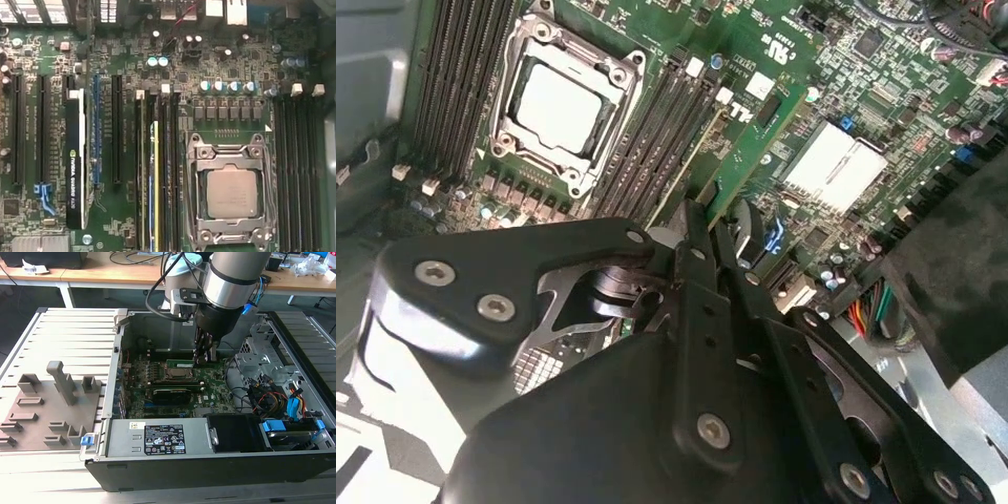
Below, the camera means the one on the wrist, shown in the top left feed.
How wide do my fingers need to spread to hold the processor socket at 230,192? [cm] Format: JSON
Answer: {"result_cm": 4.4}
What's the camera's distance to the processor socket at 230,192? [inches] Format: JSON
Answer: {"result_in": 10.7}
